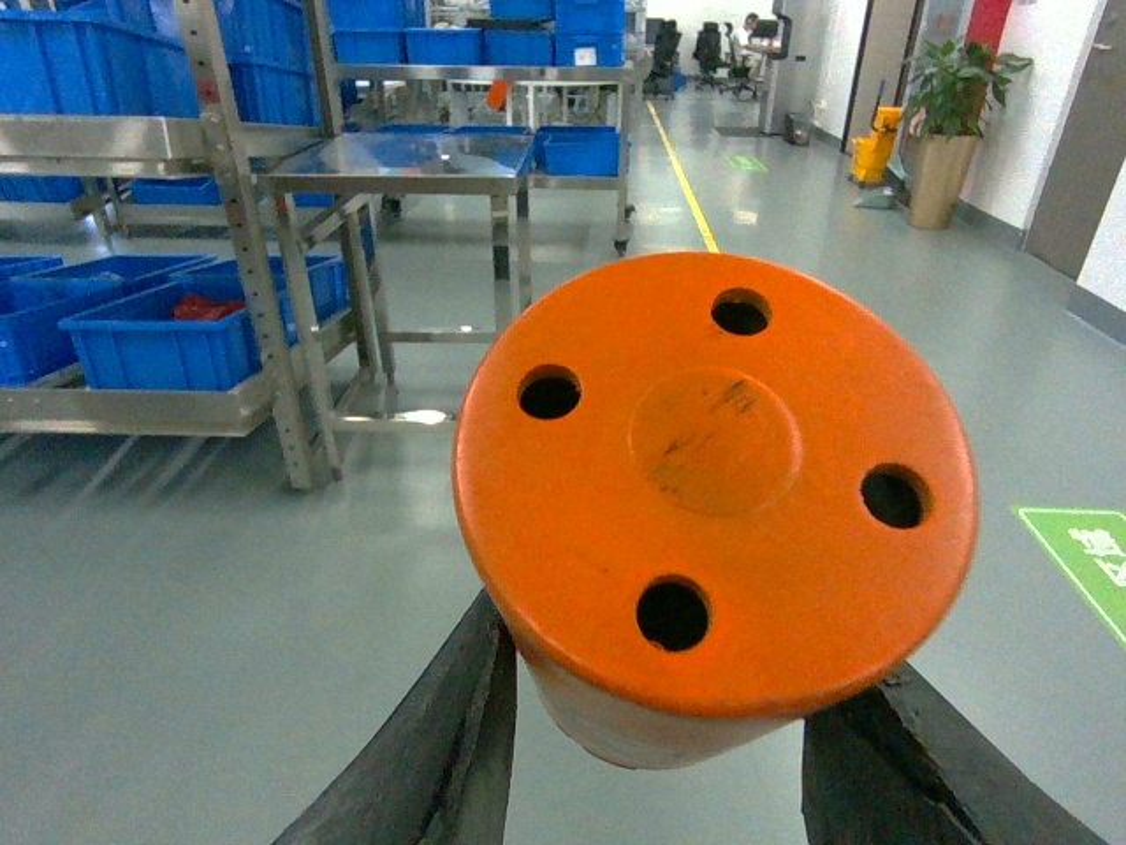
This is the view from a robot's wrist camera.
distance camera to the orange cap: 6.2 centimeters
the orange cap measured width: 4.7 centimeters
